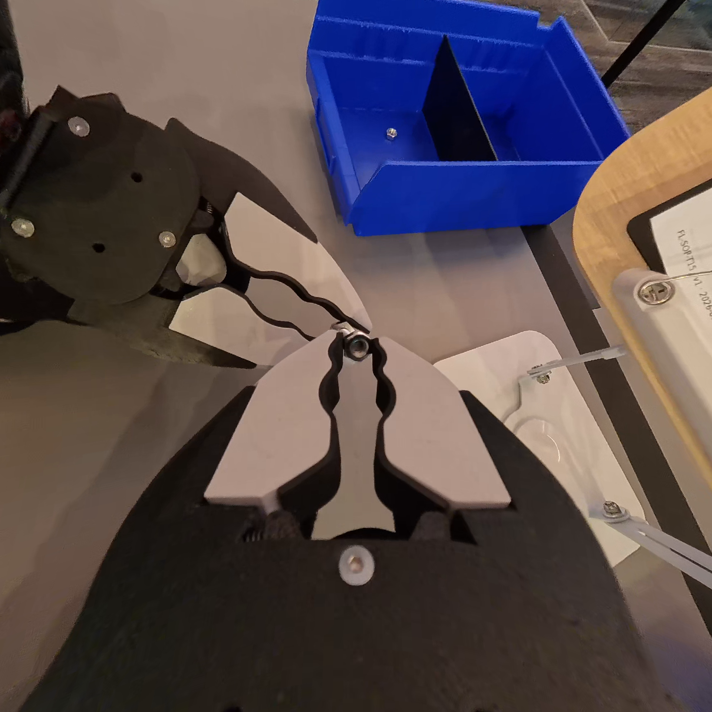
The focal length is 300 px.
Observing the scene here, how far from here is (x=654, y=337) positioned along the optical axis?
13.2 cm

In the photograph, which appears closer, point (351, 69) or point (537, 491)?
point (537, 491)

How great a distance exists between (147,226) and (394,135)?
1.173ft

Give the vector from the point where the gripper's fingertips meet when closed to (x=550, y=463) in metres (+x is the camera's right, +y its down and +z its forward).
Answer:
(0.180, 0.108, 0.134)

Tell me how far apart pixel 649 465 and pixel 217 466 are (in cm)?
42.8

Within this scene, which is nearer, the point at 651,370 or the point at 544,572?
the point at 544,572

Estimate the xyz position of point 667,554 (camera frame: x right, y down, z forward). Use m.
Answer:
(0.215, 0.137, 0.206)

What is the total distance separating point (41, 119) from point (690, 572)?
393mm

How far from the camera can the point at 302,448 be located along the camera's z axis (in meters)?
0.075

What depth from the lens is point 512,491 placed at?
0.217 ft

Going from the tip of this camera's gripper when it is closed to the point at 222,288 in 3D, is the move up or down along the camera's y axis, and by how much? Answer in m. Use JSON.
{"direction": "up", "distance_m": 0.023}

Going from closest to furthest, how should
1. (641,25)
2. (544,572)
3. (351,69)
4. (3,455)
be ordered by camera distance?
(544,572) → (3,455) → (351,69) → (641,25)

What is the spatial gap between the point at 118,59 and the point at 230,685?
51.7 cm

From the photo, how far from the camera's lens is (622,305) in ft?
0.477

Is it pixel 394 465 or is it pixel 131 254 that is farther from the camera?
pixel 131 254

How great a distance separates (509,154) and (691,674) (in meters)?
0.581

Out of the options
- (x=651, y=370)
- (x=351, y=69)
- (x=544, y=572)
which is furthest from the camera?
(x=351, y=69)

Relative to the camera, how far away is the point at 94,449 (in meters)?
0.218

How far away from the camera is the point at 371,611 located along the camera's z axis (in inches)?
1.77

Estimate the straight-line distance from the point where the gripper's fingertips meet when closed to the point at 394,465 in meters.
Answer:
0.081

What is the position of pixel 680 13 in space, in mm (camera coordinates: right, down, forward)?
(2808, -2969, 2587)

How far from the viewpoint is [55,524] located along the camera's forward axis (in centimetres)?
20.1

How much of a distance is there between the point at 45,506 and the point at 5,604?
0.055 metres

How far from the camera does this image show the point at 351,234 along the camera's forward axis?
32.1 centimetres

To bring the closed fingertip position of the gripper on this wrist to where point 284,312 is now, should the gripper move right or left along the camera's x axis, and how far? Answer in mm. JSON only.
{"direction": "left", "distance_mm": 68}

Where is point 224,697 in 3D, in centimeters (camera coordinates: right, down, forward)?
(-1.7, 4.3, 3.8)

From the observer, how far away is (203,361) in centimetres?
13.6
